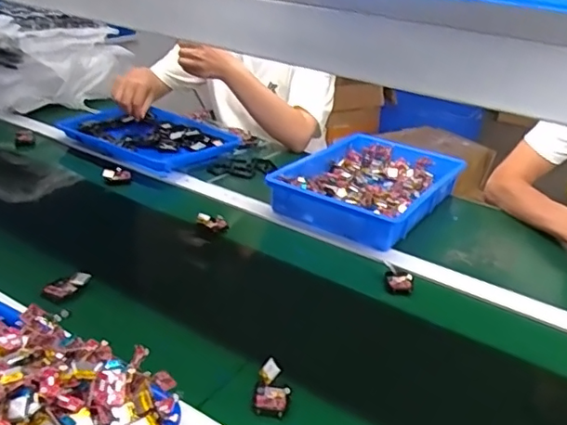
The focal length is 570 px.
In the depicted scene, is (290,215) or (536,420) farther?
(536,420)

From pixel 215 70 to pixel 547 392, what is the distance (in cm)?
89.9

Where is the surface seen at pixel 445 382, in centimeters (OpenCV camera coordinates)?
(34.0, 35.8, 120.0)

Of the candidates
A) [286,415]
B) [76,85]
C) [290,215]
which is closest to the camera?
[286,415]

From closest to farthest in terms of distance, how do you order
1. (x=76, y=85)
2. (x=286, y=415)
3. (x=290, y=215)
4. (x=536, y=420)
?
(x=286, y=415) < (x=290, y=215) < (x=536, y=420) < (x=76, y=85)

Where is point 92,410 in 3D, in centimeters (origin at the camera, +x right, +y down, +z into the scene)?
(-16.3, 16.9, 48.8)

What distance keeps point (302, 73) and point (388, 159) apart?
0.270 meters

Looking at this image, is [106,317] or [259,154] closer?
[106,317]

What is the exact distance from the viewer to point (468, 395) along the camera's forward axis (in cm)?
118.1

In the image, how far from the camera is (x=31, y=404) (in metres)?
0.467

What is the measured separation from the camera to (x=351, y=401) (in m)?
1.231

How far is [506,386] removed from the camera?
1159mm

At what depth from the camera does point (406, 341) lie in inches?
48.37

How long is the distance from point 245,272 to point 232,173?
16.28 inches

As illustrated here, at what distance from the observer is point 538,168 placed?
1048 millimetres

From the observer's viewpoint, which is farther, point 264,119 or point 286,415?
point 264,119

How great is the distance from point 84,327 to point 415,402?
0.759 m

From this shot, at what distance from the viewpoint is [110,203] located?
5.174 ft

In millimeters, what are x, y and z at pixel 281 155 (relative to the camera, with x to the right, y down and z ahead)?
(-5, -123, 1233)

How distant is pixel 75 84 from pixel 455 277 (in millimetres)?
925

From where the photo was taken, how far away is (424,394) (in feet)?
3.963

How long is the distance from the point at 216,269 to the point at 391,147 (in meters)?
0.565

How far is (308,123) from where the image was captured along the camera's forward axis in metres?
1.185
